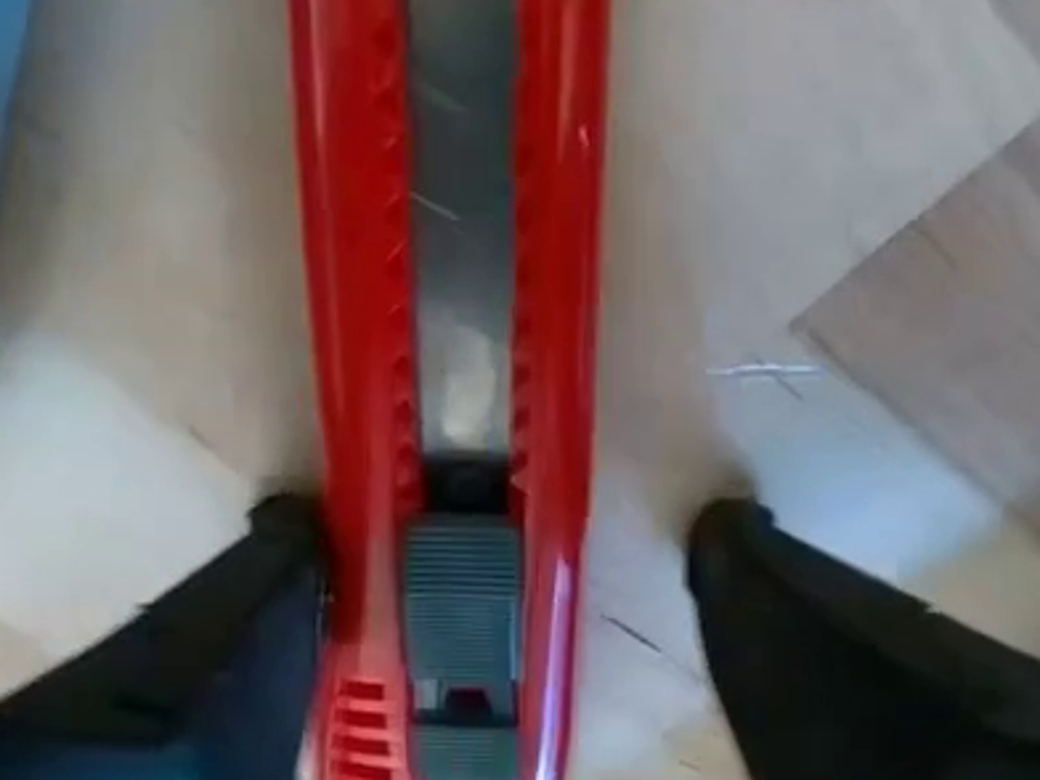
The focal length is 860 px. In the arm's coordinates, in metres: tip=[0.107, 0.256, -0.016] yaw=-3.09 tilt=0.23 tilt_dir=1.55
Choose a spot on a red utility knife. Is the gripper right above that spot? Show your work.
Red utility knife: at (452, 322)
Going straight down, the gripper lands at: (535, 547)
Offset right in the image ~ -0.010 m
Offset up in the image ~ 0.036 m
Image right, in the arm's axes = (cos(yaw), sin(yaw)) = (cos(-3.09), sin(-3.09)) = (-0.999, -0.052)
Image up, in the arm's axes = (-sin(yaw), cos(yaw)) = (0.052, -0.999)
Move = offset right * image right + offset up * image up = -0.010 * (-0.999, -0.052) + 0.036 * (0.052, -0.999) = (0.012, -0.035) m
Target = tip + move = (0.107, 0.256) + (0.012, -0.035) = (0.119, 0.221) m
Distance to move = sqrt(0.012**2 + (-0.035)**2) = 0.037 m
Lined up (within 0.02 m)? 0.037 >= 0.02, so no
